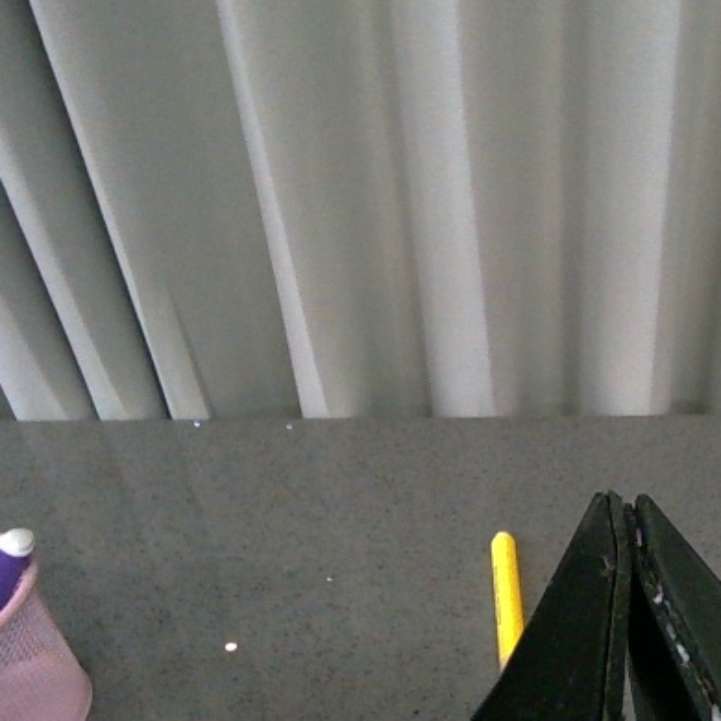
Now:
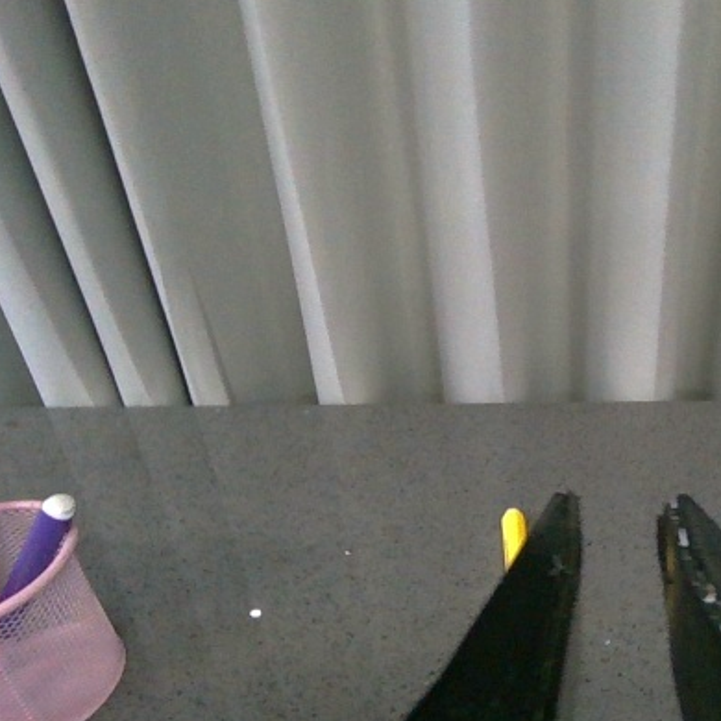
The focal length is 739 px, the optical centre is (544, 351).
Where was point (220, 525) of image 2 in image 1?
[197, 549]
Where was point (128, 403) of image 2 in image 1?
[103, 417]
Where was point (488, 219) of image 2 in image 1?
[478, 228]
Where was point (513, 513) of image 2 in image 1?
[502, 536]
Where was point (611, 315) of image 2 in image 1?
[604, 326]
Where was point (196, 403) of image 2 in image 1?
[175, 417]
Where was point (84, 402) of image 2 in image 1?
[57, 415]
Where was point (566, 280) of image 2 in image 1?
[559, 289]
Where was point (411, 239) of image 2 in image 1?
[398, 247]
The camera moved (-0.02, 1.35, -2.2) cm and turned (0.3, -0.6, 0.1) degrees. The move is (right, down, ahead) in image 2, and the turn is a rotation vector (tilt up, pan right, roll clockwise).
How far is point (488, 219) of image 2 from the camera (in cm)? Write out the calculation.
Match in image 1: (478, 228)
Lens distortion: small
Without the rotation = (478, 228) rotated by (-0.3, 0.6, -0.1) degrees = (486, 232)
Shift in y = 232 - 219 = 13 px
Pixels from centre = 232 - 351 = -119 px
Depth = (focal length · move down - pixels from centre · move ahead) / shift = (739 · 1.35 - (-119) · (-2.2)) / 13 = (997.65 - 261.8) / 13 = 735.85 / 13 = 56.6 cm
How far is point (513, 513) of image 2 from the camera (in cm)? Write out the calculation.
Match in image 1: (502, 536)
Lens distortion: small
Without the rotation = (502, 536) rotated by (-0.3, 0.6, -0.1) degrees = (510, 540)
Shift in y = 540 - 513 = 27 px
Pixels from centre = 540 - 351 = 189 px
Depth = (focal length · move down - pixels from centre · move ahead) / shift = (739 · 1.35 - 189 · (-2.2)) / 27 = (997.65 - (-415.8)) / 27 = 1413.45 / 27 = 52.4 cm
